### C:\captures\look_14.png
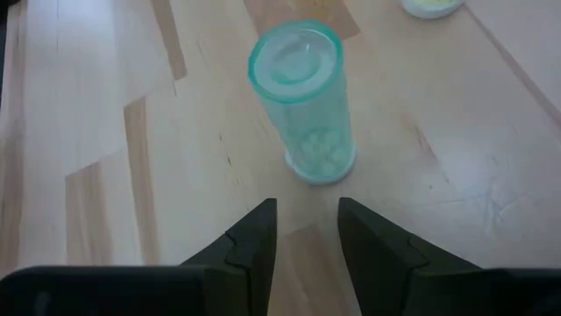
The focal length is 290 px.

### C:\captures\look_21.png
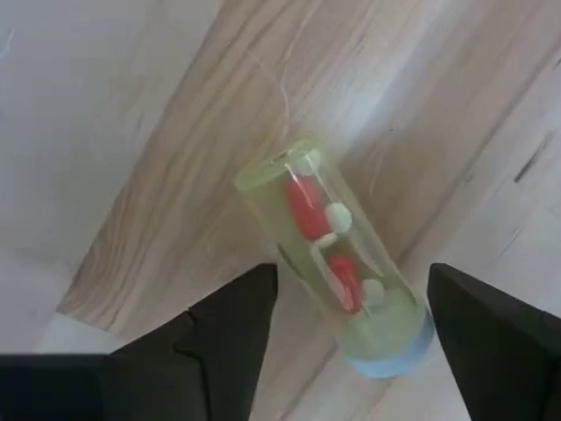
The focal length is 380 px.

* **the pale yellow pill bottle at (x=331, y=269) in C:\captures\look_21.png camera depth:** 3.7 inches
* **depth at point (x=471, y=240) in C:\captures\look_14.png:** 3.8 inches
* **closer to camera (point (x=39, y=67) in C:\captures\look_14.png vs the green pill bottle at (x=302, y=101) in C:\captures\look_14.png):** the green pill bottle at (x=302, y=101) in C:\captures\look_14.png
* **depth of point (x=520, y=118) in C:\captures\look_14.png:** 4.1 inches
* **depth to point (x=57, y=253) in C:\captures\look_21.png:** 3.8 inches
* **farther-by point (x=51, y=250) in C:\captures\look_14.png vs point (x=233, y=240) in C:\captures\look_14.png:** 3.0 inches
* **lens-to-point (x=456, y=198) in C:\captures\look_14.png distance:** 4.0 inches
